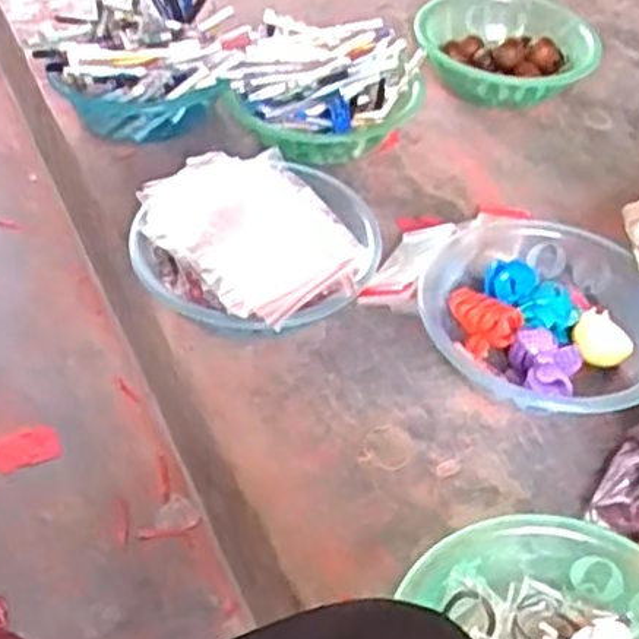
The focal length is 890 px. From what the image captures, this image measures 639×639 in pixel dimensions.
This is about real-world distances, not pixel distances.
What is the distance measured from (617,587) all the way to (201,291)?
0.428 meters

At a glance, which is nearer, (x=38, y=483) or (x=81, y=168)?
(x=38, y=483)

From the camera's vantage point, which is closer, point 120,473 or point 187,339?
point 187,339

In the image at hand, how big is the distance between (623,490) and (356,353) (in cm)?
27.1

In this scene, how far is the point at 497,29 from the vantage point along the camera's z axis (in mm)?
1210

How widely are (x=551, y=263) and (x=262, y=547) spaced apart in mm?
403

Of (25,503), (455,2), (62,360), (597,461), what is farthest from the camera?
(455,2)

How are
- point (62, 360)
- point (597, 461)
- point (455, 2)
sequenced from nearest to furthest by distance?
point (597, 461)
point (62, 360)
point (455, 2)

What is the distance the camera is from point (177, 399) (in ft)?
2.850

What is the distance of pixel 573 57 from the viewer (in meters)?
1.141

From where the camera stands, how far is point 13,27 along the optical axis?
4.298 ft

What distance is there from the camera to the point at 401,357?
33.53 inches

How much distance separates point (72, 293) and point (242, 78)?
1.128ft

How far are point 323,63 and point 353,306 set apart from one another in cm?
28.6

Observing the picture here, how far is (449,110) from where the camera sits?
109.5cm

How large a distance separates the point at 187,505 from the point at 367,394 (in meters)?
0.259

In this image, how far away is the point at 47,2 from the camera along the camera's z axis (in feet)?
4.141

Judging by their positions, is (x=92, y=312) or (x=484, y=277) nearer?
(x=484, y=277)

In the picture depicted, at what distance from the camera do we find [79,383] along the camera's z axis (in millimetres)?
1063

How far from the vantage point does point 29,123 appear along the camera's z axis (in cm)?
139.0

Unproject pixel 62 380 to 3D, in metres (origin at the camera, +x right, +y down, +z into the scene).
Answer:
(-0.310, 0.074, 1.070)

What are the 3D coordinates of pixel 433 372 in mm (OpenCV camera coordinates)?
(107, 50, 844)

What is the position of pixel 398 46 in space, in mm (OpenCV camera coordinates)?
(88, -305, 1015)
